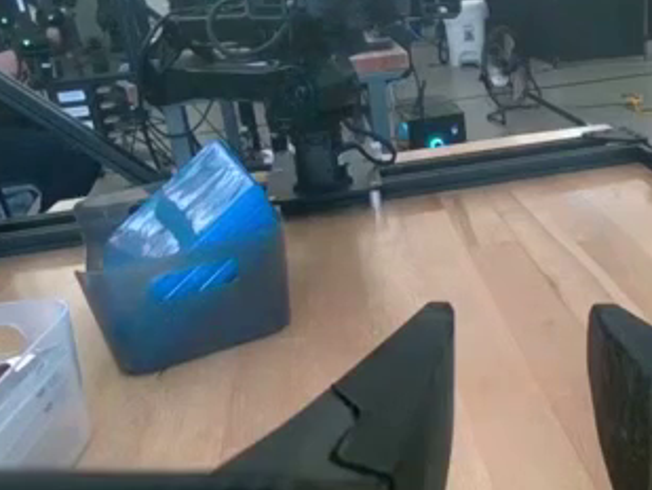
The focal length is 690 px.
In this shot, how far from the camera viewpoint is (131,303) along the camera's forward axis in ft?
1.530

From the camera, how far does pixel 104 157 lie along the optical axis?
73.1cm

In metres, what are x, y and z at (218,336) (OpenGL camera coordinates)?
(-0.071, -0.063, -0.497)

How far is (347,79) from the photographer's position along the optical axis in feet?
2.228

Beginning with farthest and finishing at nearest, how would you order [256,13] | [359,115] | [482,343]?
1. [359,115]
2. [256,13]
3. [482,343]

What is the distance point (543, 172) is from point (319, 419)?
719mm

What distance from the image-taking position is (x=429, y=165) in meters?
0.785

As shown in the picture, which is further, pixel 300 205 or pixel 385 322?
pixel 300 205

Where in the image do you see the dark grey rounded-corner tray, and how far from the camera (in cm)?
(195, 309), 48.2 cm

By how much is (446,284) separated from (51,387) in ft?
0.912

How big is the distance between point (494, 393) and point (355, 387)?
13.22 inches

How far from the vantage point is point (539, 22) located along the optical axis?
4647 mm

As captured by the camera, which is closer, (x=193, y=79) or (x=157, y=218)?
(x=157, y=218)

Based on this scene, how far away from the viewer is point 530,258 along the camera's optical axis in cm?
54.6

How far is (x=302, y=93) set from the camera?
0.673 metres

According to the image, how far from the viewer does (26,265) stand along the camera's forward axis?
28.54 inches

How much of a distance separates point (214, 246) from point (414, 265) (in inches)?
7.10

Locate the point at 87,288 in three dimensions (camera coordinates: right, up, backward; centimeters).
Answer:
(-14.6, -2.7, -46.5)
